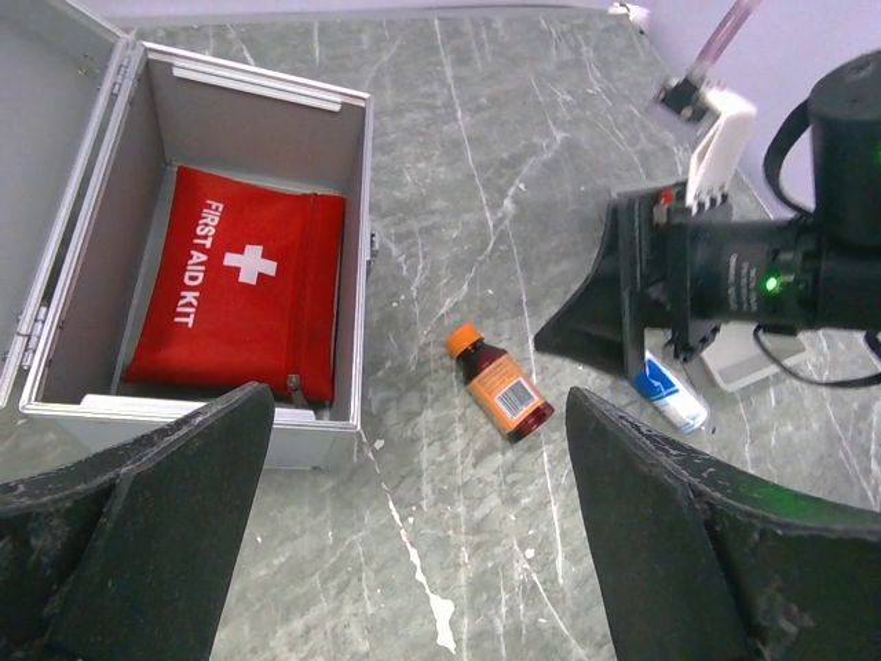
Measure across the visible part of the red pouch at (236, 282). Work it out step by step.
Real span ≈ 12.4 cm
Endpoints: (158, 274), (335, 293)
Apparent span = √((335 - 158)² + (293 - 274)²) = 178 px
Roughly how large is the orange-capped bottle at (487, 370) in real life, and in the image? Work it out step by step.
Real span ≈ 9.9 cm
Endpoints: (455, 330), (535, 429)
Apparent span = √((535 - 455)² + (429 - 330)²) = 127 px
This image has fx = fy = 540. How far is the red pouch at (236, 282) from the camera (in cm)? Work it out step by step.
Distance = focal length · real span / apparent span = 540 · 12.4 / 178 = 37.6 cm
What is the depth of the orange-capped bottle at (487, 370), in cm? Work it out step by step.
Distance = focal length · real span / apparent span = 540 · 9.9 / 127 = 42.1 cm
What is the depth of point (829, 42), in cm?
63.0
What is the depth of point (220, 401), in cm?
12.6
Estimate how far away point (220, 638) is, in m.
0.330
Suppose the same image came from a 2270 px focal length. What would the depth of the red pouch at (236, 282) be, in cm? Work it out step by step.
Distance = focal length · real span / apparent span = 2270 · 12.4 / 178 = 158.1 cm
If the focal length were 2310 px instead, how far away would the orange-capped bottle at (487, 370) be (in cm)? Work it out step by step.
Distance = focal length · real span / apparent span = 2310 · 9.9 / 127 = 180.1 cm
